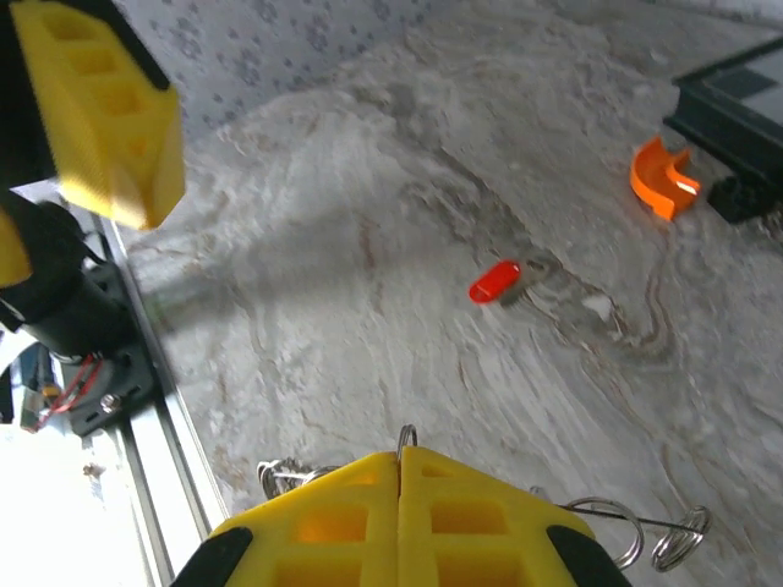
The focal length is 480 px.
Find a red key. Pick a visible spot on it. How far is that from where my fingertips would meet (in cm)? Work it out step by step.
Where the fingertips would meet: at (398, 474), depth ~ 9.3 cm
Red key: at (507, 272), depth ~ 37.4 cm
Forward = object depth - fingertip depth = 37.4 - 9.3 = 28.1 cm
Right of the fingertips ~ 8.8 cm
Down from the fingertips ~ -5.3 cm
Total distance = sqrt(forward**2 + right**2 + down**2) = sqrt(28.1**2 + 8.8**2 + (-5.3)**2) = 29.9 cm
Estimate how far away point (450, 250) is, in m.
0.411
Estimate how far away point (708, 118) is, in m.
0.409
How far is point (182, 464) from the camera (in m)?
0.340
